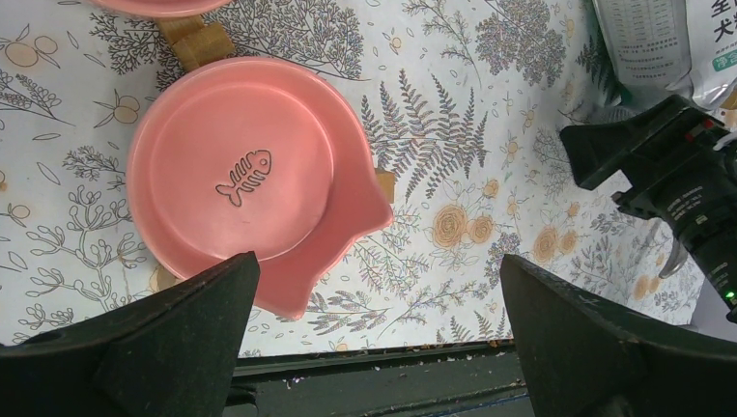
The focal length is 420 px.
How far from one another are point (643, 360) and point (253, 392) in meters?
0.292

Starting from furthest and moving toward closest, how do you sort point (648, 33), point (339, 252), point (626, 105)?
point (626, 105) → point (648, 33) → point (339, 252)

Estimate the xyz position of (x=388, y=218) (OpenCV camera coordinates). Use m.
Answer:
(0.012, 0.006, 0.234)

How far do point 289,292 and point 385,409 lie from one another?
0.202 m

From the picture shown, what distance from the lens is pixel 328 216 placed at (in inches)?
10.45

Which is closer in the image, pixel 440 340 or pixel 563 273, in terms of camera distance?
pixel 440 340

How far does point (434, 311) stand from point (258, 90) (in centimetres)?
25.1

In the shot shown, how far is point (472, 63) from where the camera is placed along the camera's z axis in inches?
13.41

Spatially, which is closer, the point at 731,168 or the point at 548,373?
the point at 548,373

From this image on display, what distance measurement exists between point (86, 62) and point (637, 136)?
0.372m

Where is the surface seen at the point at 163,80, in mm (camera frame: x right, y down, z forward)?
(-113, -71, 233)

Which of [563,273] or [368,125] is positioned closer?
[368,125]

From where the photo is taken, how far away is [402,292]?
357 mm

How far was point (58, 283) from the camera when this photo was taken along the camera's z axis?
230 millimetres

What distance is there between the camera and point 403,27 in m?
0.301

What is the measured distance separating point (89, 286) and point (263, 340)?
11.5cm

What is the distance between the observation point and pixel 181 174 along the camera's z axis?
0.731 ft

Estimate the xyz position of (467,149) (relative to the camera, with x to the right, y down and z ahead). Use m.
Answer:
(0.086, -0.051, 0.358)

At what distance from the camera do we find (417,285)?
0.363 metres

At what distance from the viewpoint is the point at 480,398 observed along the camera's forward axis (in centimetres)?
44.4

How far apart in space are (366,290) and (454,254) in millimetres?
94

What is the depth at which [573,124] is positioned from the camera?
1.397 ft

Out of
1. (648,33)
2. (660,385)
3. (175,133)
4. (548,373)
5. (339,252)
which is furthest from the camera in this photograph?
(648,33)
